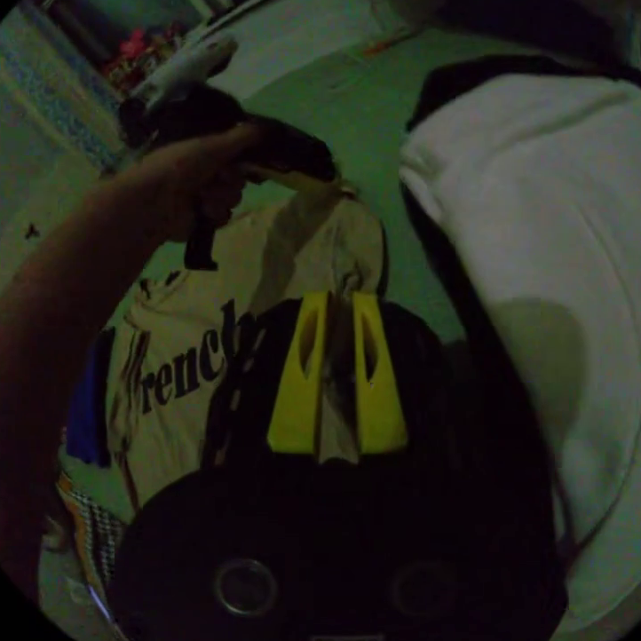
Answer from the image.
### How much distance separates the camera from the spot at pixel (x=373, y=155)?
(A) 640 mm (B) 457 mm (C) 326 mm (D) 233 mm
(C)

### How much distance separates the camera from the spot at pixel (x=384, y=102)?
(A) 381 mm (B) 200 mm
(A)

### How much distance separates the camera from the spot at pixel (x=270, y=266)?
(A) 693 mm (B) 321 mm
(B)

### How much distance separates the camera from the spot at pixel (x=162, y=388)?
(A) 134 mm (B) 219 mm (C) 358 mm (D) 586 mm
(C)

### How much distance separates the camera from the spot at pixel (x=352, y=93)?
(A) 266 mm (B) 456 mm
(B)

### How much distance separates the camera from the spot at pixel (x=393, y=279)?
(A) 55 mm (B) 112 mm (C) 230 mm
(C)

